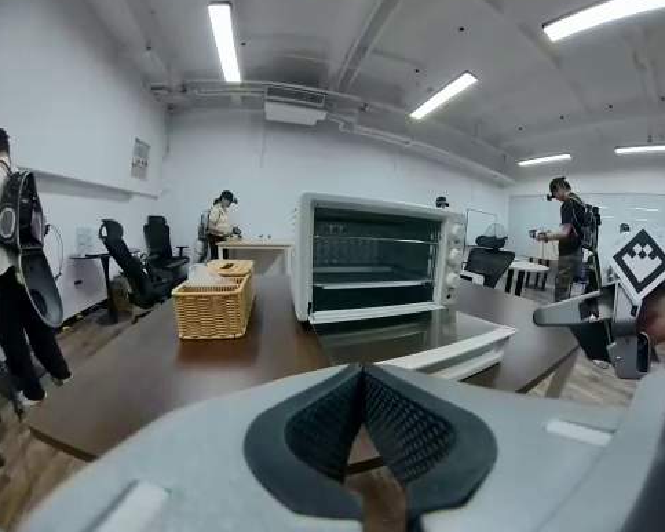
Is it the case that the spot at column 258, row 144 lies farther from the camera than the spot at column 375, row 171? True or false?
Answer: False.
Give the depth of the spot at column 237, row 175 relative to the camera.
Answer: Looks like 3.33 metres.
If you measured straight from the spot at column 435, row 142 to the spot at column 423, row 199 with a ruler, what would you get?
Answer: I get 1.27 metres.
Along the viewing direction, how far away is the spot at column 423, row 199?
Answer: It's about 4.11 metres away.
